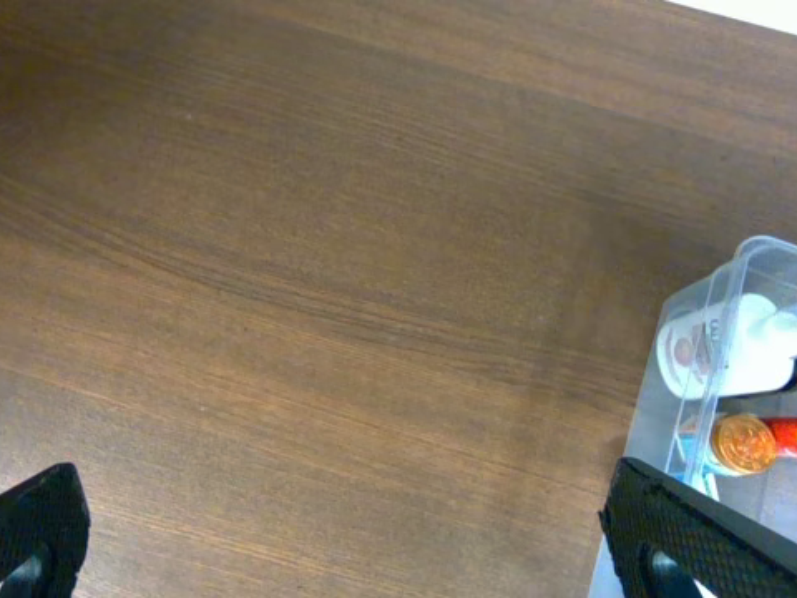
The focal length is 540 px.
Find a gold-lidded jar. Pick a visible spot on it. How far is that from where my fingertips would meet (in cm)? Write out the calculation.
Where the fingertips would meet: pixel (346, 490), depth: about 9.5 cm
Gold-lidded jar: pixel (743, 441), depth: about 36.6 cm
Ahead = object depth - fingertip depth = 36.6 - 9.5 = 27.1 cm
Right of the fingertips: about 26.9 cm
Down from the fingertips: about 6.3 cm
Straight-line distance = sqrt(ahead^2 + right^2 + down^2) = sqrt(27.1^2 + 26.9^2 + 6.3^2) = 38.7 cm
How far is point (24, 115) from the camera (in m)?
0.472
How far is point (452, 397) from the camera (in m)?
0.421
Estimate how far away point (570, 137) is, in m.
0.491
